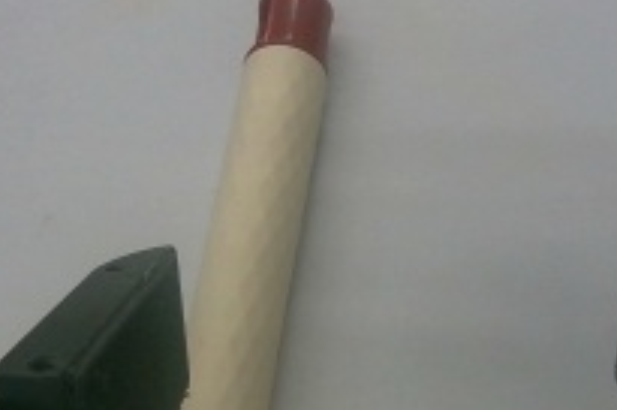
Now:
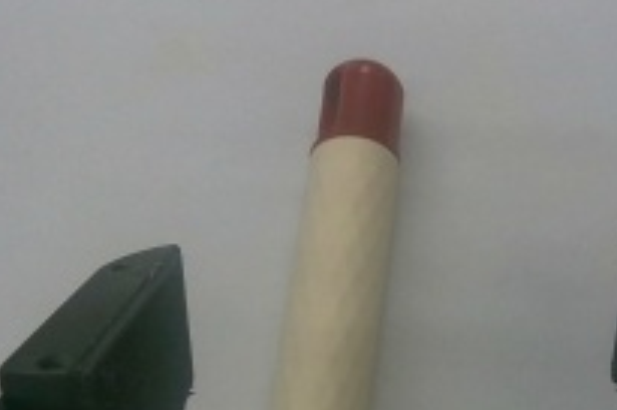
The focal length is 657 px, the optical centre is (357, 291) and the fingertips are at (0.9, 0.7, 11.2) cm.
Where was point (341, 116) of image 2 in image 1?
[273, 28]
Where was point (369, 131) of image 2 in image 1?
[298, 42]
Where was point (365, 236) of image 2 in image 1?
[292, 134]
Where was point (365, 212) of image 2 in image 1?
[291, 111]
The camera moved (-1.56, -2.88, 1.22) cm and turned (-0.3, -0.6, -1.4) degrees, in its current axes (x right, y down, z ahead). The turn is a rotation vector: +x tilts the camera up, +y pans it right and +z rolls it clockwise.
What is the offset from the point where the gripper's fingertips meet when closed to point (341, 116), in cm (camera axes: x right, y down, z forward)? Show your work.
Match in image 1: (273, 28)
Lens distortion: small
With the camera's turn undone = (273, 28) rotated by (0.3, 0.6, 1.4) degrees = (286, 22)
Disparity in y = 22 − 116 = -94 px
Pixels from centre = 22 − 291 = -269 px
Depth = (focal length × move down − pixels from centre × move ahead) ÷ disparity = (657 × (-2.88) − (-269) × 1.22) ÷ (-94) = (-1892.16 − (-328.18)) ÷ (-94) = -1563.98 ÷ (-94) = 16.6 cm
Right of the camera = (x − centre x) × depth ÷ focal length = (341 − 357) × 16.6 ÷ 657 = -0.4 cm
Down from the camera = (y − centre y) × depth ÷ focal length = (116 − 291) × 16.6 ÷ 657 = -4.4 cm
From the fingertips = (right, down, depth) − fingertips = (-0.4, -4.4, 16.6) − (0.9, 0.7, 11.2) = (-1.3, -5.1, 5.4) cm
If I closed now, would that point be between the fingertips? no
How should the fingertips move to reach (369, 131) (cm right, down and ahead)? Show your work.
Match in image 1: (298, 42)
Lens distortion: small
With the camera's turn undone = (298, 42) rotated by (0.3, 0.6, 1.4) degrees = (311, 37)
Disparity in y = 37 − 131 = -94 px
Pixels from centre = 37 − 291 = -254 px
Depth = (focal length × move down − pixels from centre × move ahead) ÷ disparity = (657 × (-2.88) − (-254) × 1.22) ÷ (-94) = (-1892.16 − (-309.88)) ÷ (-94) = -1582.28 ÷ (-94) = 16.8 cm
Right of the camera = (x − centre x) × depth ÷ focal length = (369 − 357) × 16.8 ÷ 657 = 0.3 cm
Down from the camera = (y − centre y) × depth ÷ focal length = (131 − 291) × 16.8 ÷ 657 = -4.1 cm
From the fingertips = (right, down, depth) − fingertips = (0.3, -4.1, 16.8) − (0.9, 0.7, 11.2) = (-0.6, -4.8, 5.6) cm
If I closed now, would that point be between the fingertips? no
